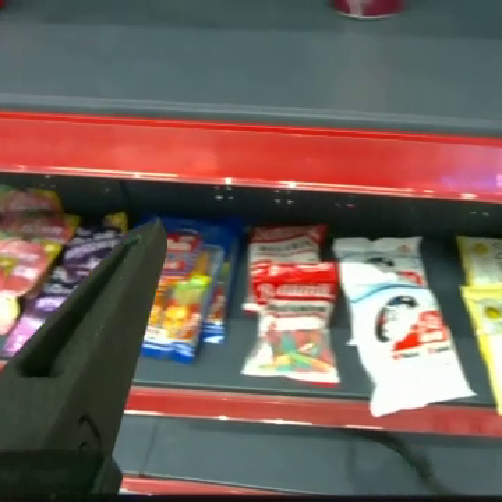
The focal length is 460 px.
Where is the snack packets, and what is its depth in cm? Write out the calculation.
Pixel: (283, 307)
Opposite edges: (290, 264), (290, 377)
Size in the image = 377 − 264 = 113 px
Physical size ≈ 16.6 cm
Depth = focal length × physical size ÷ size in the image = 460 × 16.6 ÷ 113 = 67.6 cm
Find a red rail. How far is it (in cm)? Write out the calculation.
Pixel: (313, 147)
Opposite edges: (310, 190), (314, 129)
Size in the image = √((314 − 310)² + (190 − 129)²) = 61 px
Physical size ≈ 3.8 cm
Depth = focal length × physical size ÷ size in the image = 460 × 3.8 ÷ 61 = 28.7 cm
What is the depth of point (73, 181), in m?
0.756
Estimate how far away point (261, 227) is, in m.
0.760
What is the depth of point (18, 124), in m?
0.300
